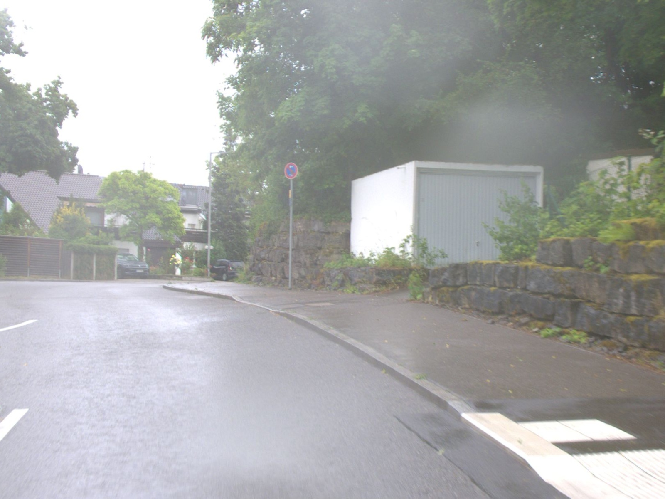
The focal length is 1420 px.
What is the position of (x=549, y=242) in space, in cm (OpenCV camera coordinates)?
(315, -10, 2068)

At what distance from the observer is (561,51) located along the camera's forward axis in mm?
36447

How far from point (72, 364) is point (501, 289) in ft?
25.4

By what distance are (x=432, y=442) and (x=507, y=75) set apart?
2622 centimetres

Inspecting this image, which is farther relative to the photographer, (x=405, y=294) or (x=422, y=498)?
(x=405, y=294)

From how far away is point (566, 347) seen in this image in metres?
15.5

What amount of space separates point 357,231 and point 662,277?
22.5 meters

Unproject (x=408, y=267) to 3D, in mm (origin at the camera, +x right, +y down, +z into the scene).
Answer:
(1573, 371, 29494)

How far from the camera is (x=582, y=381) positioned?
12.2 m

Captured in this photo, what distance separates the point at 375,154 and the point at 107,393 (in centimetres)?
2569

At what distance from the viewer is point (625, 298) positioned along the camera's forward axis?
15585 millimetres

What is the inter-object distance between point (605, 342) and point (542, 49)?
25.5 m

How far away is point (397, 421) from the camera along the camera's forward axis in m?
10.5

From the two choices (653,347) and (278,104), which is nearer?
(653,347)

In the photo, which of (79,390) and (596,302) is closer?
(79,390)

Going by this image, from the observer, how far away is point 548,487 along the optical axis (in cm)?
793

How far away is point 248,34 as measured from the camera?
37.1 metres

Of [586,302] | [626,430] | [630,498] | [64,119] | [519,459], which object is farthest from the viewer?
[64,119]

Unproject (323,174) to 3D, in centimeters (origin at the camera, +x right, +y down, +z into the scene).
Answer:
(-23, -193, 3674)

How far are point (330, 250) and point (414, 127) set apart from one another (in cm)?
408

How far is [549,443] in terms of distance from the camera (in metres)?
9.04

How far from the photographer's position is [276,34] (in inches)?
1468

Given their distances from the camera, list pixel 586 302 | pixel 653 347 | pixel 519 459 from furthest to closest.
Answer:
pixel 586 302
pixel 653 347
pixel 519 459
